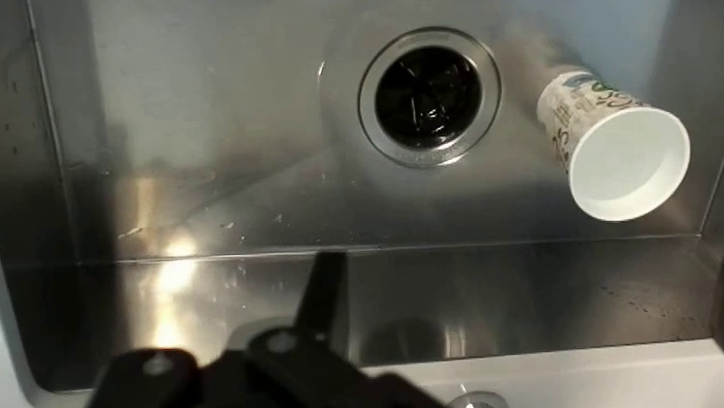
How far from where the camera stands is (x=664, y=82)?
57.0 cm

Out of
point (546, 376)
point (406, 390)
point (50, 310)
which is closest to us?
point (406, 390)

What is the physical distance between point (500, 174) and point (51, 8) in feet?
1.202

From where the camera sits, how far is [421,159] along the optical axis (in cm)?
57.7

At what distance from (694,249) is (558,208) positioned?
0.146m

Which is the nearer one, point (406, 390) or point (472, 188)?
point (406, 390)

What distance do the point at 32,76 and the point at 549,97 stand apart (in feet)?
1.258

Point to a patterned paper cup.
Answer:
(593,116)

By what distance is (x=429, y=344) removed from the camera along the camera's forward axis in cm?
51.4

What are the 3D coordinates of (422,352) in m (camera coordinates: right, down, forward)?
(0.045, 0.110, 0.503)

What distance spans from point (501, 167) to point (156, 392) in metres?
0.515

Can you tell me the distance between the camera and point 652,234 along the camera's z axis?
25.50 inches

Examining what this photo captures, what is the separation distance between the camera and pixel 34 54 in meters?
0.484

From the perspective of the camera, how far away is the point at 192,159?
0.546 meters

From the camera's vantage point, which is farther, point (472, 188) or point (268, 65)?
point (472, 188)

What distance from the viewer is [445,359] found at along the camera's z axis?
19.13 inches

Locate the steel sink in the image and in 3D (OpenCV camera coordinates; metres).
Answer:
[219,55], at (-0.104, -0.109, 0.511)

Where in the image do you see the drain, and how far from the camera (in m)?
(429, 98), 0.563 m

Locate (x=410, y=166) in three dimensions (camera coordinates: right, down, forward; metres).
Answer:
(0.042, -0.032, 0.578)

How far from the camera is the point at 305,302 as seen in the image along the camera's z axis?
0.134m
